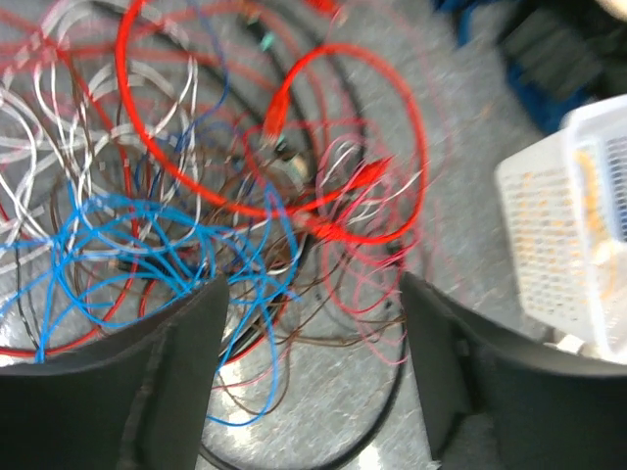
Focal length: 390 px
Is the white basket near x=562, y=186's pixel x-coordinate greater than half the image width? yes
Hit the white basket near x=562, y=186 from its left side, as seen in the image: would it move toward the picture's middle? no
